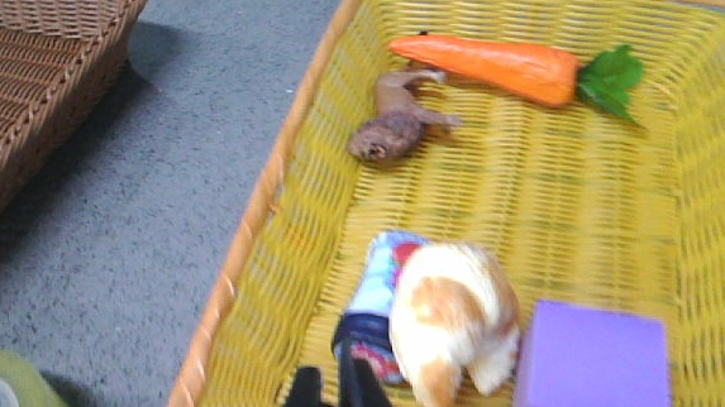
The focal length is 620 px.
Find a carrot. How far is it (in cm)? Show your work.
Position in the image: (545, 73)
Opposite edges: (394, 40), (636, 84)
Apparent size = sqrt((636 - 394)^2 + (84 - 40)^2) = 246 px
True size ≈ 18.5 cm
Depth = focal length * true size / apparent size = 620 * 18.5 / 246 = 46.6 cm
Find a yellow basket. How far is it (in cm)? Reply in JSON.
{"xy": [601, 211], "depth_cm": 42.1}
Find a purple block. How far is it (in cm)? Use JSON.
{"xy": [594, 383], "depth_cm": 28.3}
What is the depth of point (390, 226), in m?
0.424
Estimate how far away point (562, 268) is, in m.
0.396
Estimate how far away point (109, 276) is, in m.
0.420
